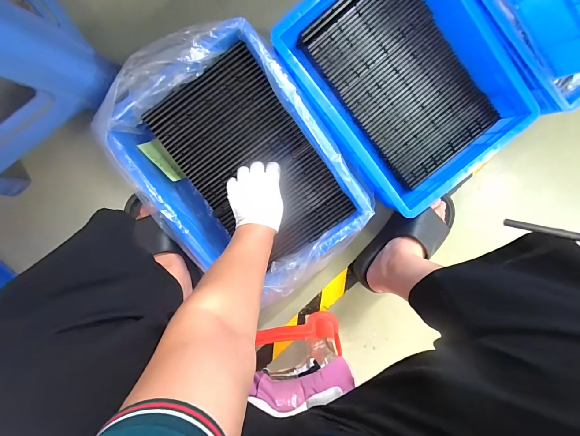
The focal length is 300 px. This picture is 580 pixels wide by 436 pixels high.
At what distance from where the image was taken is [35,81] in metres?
0.426

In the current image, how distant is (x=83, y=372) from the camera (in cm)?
24.7

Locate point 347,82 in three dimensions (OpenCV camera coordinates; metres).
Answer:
(0.110, -0.260, 0.577)

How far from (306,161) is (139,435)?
1.527ft

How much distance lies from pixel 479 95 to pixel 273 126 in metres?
0.428

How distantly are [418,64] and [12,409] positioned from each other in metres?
0.733

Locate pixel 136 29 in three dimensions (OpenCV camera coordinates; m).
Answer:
(-0.282, -0.345, 0.551)

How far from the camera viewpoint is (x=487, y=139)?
580 mm

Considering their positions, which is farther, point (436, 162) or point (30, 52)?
point (436, 162)

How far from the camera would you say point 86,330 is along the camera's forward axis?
0.256m

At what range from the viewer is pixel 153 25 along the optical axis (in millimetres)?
563

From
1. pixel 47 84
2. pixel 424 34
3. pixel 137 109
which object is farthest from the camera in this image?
pixel 424 34

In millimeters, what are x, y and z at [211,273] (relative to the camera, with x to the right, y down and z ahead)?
(-90, 64, 346)

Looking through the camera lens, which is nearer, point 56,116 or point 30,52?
point 30,52

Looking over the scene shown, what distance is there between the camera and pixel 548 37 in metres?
0.498

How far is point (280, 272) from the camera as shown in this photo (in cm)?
54.5

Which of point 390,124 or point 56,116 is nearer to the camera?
point 56,116

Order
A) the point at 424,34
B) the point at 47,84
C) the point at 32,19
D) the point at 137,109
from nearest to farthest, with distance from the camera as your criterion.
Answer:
the point at 32,19
the point at 47,84
the point at 137,109
the point at 424,34

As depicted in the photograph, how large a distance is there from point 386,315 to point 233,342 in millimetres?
502

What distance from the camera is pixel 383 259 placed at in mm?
573

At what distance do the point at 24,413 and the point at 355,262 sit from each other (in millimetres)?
569

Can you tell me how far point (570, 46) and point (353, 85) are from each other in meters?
0.341

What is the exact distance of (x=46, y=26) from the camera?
16.41 inches
